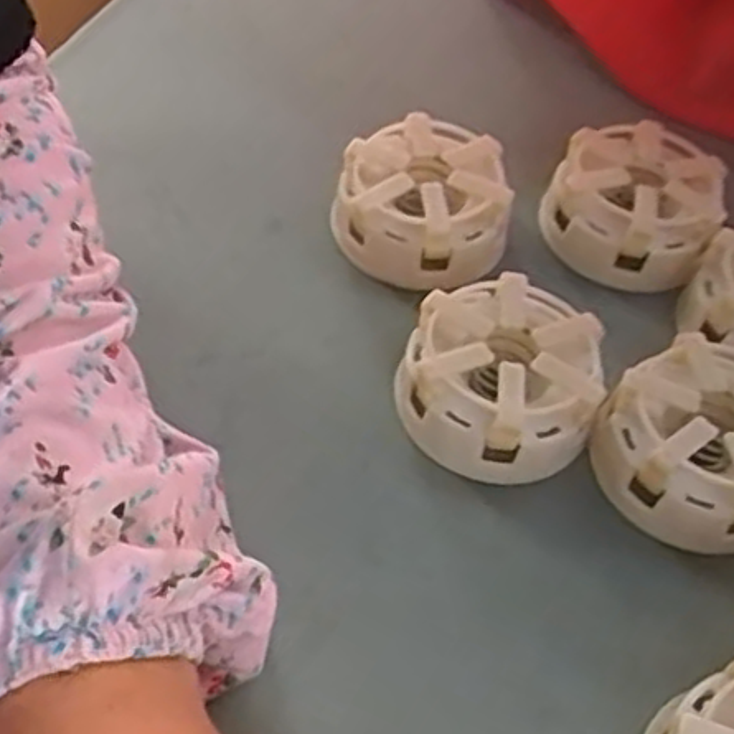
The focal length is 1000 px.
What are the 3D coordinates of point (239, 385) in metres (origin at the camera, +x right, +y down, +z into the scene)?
(-0.044, 0.006, 0.344)

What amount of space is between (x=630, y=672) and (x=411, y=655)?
0.064 m

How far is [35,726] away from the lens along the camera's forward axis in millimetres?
210

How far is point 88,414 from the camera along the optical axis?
261mm

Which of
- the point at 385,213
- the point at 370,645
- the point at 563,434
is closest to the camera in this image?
the point at 370,645

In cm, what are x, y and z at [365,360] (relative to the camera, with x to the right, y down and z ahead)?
(-0.1, -0.2, 35.8)

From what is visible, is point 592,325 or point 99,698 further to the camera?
point 592,325

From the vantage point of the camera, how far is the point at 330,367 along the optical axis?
0.354m

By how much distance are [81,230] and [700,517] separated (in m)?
0.209

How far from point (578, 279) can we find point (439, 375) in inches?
4.15

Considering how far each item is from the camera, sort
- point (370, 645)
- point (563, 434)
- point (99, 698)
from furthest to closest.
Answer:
1. point (563, 434)
2. point (370, 645)
3. point (99, 698)

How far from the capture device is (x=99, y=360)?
0.906 ft

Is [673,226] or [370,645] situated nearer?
[370,645]

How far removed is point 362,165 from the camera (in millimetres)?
385

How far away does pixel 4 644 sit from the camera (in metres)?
0.215

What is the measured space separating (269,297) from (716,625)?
0.186 metres

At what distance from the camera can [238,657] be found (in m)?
0.269

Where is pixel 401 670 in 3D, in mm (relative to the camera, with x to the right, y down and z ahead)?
(10, 88, 289)

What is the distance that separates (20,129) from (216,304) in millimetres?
94

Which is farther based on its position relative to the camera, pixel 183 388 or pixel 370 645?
pixel 183 388

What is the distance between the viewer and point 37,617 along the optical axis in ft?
0.716

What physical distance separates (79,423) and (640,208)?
230mm

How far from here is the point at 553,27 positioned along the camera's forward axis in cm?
47.8
